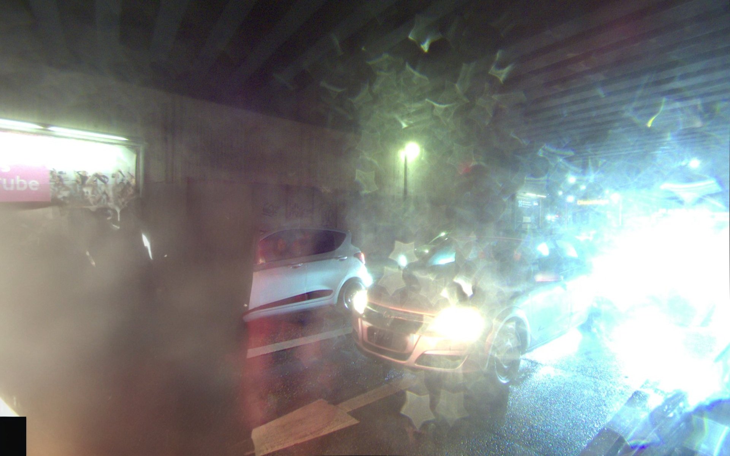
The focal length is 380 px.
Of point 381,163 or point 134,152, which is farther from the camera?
point 381,163

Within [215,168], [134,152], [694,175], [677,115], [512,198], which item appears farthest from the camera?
[694,175]

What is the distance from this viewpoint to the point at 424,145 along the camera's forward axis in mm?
19194

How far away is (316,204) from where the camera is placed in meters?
13.5

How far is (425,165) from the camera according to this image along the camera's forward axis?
17.6 metres

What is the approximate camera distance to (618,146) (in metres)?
18.6

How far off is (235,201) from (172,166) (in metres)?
1.97

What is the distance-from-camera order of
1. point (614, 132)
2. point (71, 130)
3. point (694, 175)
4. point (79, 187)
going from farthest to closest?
point (694, 175)
point (614, 132)
point (79, 187)
point (71, 130)

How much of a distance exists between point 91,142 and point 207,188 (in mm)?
2906

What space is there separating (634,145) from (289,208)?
16834 mm

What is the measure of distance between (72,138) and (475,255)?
9215mm

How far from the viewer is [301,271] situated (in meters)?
5.73

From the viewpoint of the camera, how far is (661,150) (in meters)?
19.4

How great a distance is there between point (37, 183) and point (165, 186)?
2.66 meters

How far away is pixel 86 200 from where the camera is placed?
29.3 ft

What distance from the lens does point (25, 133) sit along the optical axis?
8138mm

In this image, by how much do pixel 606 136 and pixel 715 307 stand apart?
1148 cm

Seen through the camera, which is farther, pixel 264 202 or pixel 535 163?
pixel 535 163

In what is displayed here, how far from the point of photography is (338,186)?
14.2 m

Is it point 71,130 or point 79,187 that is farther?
point 79,187

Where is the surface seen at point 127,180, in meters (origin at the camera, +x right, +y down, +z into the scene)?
(-5.83, -1.04, 9.46)

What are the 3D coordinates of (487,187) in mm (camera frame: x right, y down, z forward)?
(7186, -1987, 21348)

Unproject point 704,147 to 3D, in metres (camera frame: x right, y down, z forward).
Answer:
(16.59, -3.54, 18.18)
